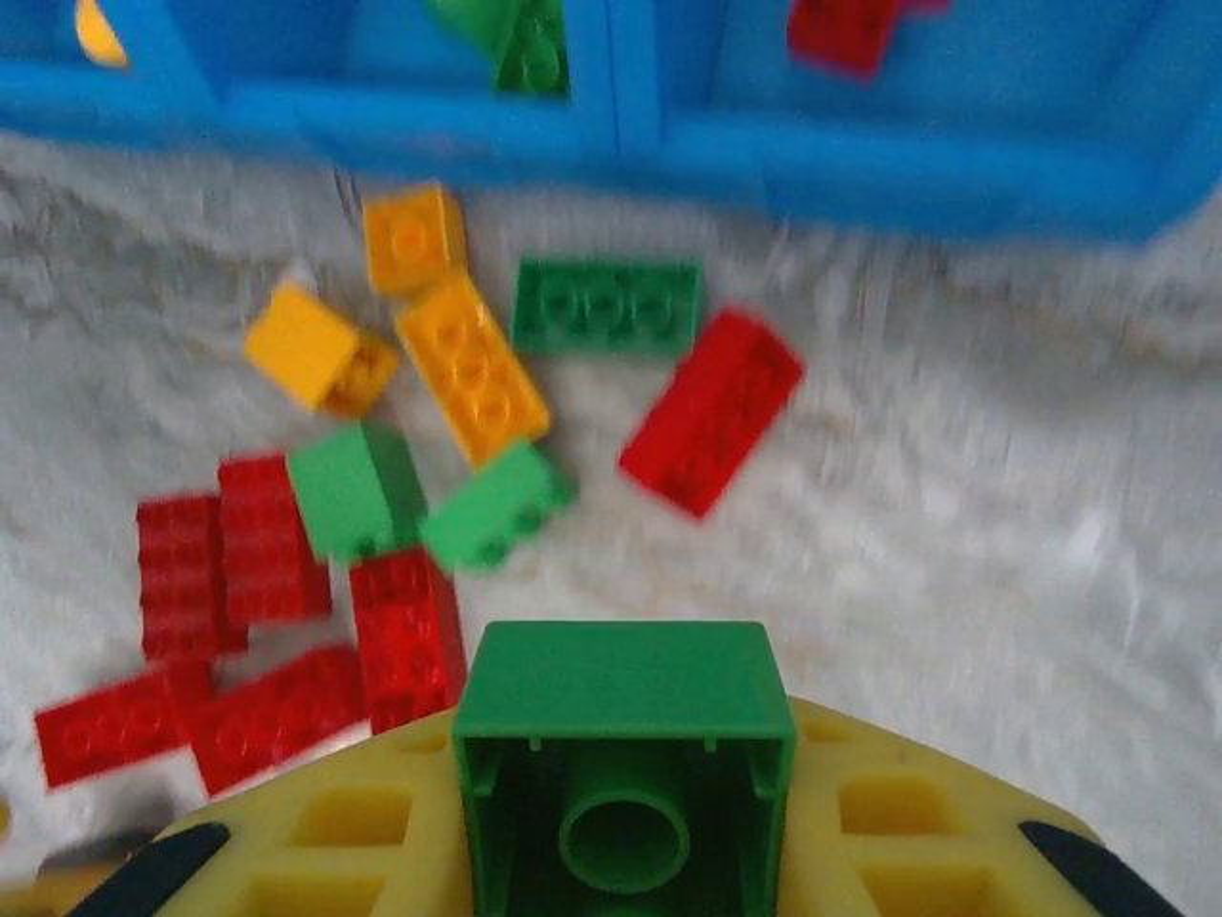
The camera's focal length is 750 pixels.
the green brick located at column 358, row 491 width (real): 1.6 in
physical length of the long yellow lego located at column 485, row 392: 2.4 in
the long yellow lego located at column 485, row 392–the red lego located at column 728, row 392 distance: 3.3 in
the red lego located at column 728, row 392 size along longest axis: 2.4 in
range to the long yellow lego located at column 485, row 392: 10.1 in
